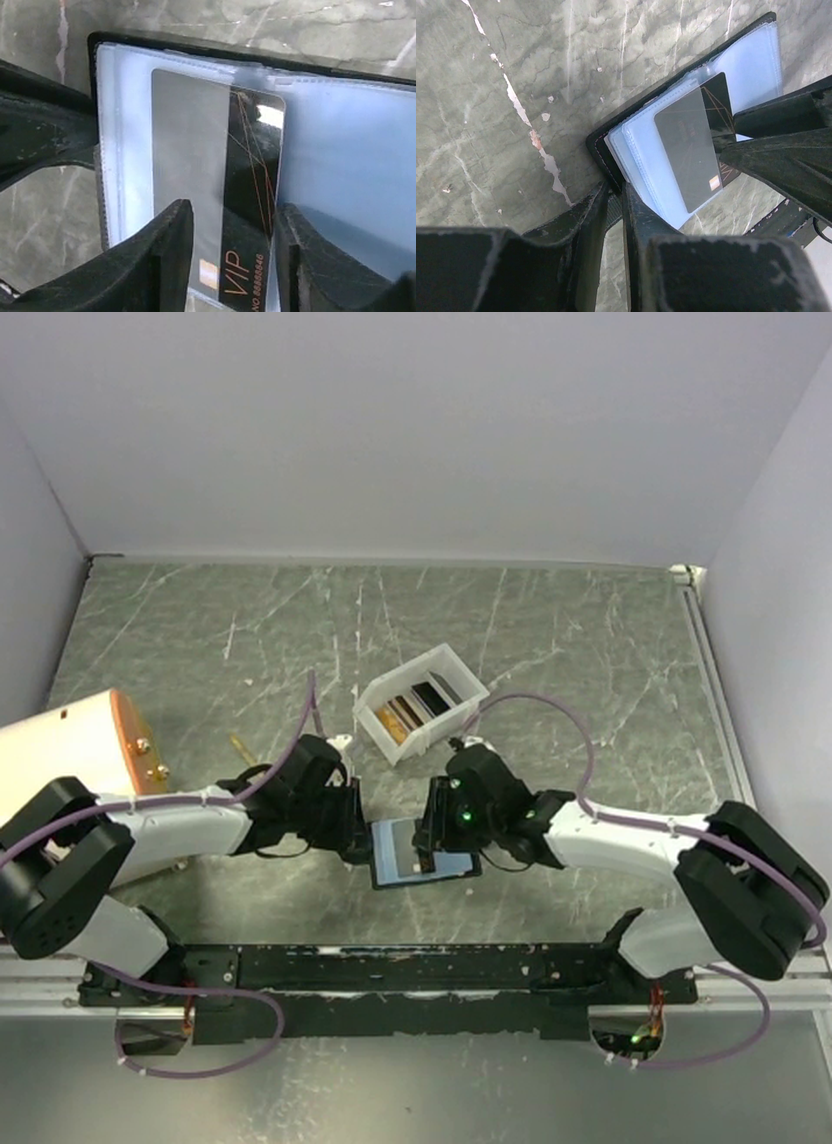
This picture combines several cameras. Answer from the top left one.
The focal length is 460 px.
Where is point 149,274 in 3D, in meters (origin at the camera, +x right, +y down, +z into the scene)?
(-0.011, 0.023, 0.089)

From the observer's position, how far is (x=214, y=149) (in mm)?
156

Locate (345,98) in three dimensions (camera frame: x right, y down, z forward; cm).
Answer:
(3.9, -1.6, 12.7)

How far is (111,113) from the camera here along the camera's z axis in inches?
7.17

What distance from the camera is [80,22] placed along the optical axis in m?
0.192

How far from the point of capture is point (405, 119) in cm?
12.0

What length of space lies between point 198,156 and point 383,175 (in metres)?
0.063

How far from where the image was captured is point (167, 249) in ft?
0.353

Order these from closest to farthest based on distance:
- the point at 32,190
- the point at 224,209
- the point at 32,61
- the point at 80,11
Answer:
the point at 224,209 < the point at 80,11 < the point at 32,61 < the point at 32,190

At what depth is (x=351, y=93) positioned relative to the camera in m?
0.127

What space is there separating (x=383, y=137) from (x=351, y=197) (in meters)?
0.021

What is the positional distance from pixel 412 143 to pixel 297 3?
0.179ft

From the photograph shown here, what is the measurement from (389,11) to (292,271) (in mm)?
80

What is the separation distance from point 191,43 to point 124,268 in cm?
9.5

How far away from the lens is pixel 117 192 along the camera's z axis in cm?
19.4

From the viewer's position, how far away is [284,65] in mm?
145

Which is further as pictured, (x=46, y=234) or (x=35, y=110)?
(x=46, y=234)

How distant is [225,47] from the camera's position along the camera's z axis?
0.513 ft

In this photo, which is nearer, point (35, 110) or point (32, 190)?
point (35, 110)

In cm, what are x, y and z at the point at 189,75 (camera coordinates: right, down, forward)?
(-0.6, -2.6, 15.3)

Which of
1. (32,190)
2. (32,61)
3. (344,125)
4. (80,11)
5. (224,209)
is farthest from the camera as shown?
(32,190)

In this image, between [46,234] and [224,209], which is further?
[46,234]

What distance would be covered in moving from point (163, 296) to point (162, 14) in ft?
0.349
